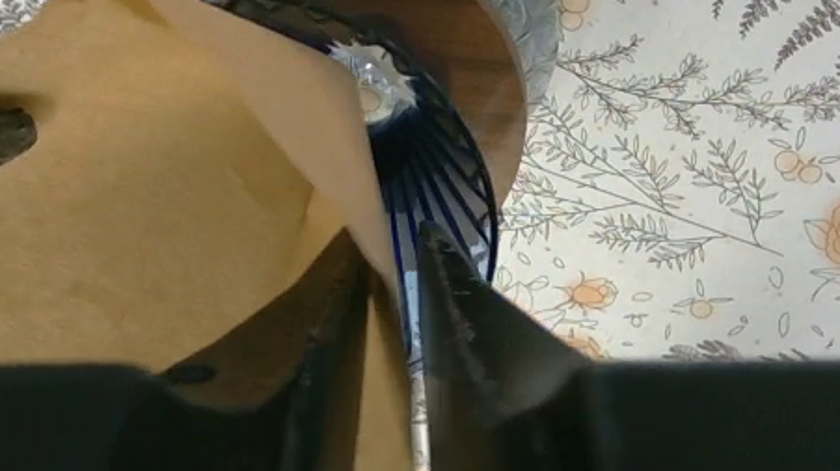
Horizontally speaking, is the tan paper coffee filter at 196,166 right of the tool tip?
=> no
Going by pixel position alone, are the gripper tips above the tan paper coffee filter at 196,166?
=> no
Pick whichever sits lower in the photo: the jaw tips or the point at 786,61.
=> the jaw tips
